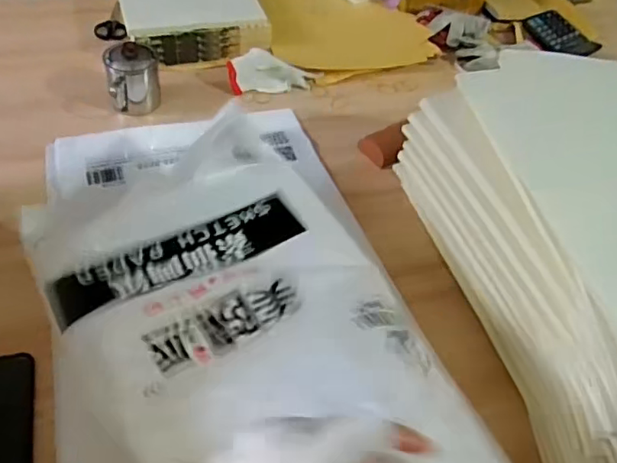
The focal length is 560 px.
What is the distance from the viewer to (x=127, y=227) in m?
0.606

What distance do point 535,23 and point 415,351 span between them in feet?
3.209

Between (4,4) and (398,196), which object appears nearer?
(398,196)

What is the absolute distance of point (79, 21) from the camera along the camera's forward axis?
1082 millimetres

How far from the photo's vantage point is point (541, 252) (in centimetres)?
60.6

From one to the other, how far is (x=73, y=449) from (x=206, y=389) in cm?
18.3

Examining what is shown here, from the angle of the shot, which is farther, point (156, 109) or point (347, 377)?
point (156, 109)

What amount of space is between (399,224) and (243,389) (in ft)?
1.476

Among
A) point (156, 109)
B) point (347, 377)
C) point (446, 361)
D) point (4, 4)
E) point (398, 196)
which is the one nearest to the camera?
point (347, 377)

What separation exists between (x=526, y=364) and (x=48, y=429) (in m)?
0.528

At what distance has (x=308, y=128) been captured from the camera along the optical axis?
3.183ft

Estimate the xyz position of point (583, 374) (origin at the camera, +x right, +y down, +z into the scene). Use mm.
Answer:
(254, 133, 543)

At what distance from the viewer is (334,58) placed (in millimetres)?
1116

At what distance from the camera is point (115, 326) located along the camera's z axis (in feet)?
1.696

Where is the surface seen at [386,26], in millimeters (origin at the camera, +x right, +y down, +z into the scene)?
(158, -420, 1134)

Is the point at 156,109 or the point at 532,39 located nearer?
the point at 156,109

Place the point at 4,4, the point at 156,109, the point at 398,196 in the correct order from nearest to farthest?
the point at 398,196 < the point at 156,109 < the point at 4,4

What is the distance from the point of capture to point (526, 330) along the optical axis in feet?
2.115

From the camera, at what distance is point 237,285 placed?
1.802 feet

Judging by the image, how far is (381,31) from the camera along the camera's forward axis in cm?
112.9

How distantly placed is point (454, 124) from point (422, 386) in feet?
1.369

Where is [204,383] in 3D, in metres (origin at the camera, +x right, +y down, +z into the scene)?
(-0.086, 0.124, 0.457)

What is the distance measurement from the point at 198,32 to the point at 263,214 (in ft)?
1.716
